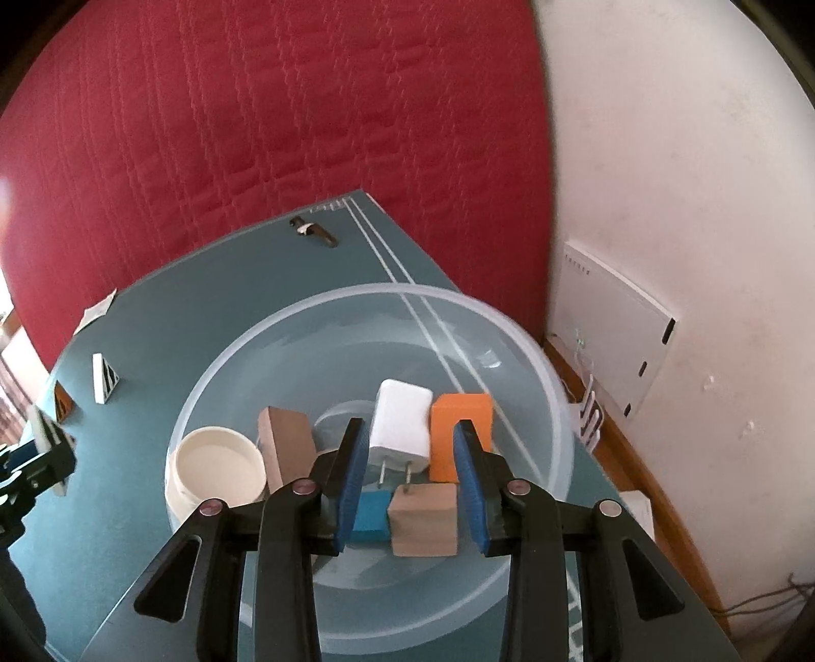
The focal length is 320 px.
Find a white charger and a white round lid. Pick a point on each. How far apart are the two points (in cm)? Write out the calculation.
White charger: at (400, 425), depth: about 15.0 cm
White round lid: at (217, 466), depth: about 13.0 cm
Difference in the image plane: about 9.7 cm
Depth difference = 15.0 - 13.0 = 2.0 cm
Distance = sqrt(difference in the image plane^2 + depth difference^2) = sqrt(9.7^2 + 2.0^2) = 9.9 cm
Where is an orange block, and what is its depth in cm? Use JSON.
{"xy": [443, 435], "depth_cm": 14.8}
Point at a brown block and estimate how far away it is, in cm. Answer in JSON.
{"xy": [286, 443], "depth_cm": 15.1}
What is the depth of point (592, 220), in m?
0.62
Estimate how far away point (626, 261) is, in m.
0.56
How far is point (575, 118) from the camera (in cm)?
51.4
